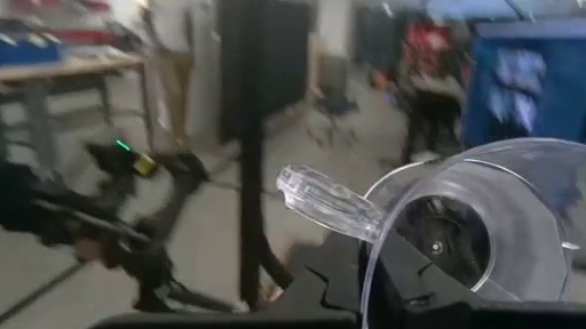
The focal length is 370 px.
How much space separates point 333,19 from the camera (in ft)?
16.12

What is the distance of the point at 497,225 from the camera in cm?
13.8

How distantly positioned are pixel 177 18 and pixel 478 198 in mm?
4163

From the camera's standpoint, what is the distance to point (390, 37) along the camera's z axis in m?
4.60

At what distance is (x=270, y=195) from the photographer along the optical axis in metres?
3.43

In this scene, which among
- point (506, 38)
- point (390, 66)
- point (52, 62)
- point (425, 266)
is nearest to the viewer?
point (425, 266)

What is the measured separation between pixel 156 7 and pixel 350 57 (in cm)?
243.6

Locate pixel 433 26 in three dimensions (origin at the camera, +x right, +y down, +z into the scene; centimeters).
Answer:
(152.4, -149.8, 395.4)

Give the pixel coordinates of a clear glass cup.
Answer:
(485, 247)

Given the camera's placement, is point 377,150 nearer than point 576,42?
No

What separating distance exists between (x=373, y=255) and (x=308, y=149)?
14.662 feet

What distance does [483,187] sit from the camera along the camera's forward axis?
0.14m

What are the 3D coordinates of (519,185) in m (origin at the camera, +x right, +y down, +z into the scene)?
(0.084, 0.008, 0.133)

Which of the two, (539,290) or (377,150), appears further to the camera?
(377,150)

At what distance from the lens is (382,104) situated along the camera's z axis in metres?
4.88

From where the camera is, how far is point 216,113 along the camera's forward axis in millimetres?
4673

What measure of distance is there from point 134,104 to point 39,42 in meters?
1.34

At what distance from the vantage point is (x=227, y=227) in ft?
9.24
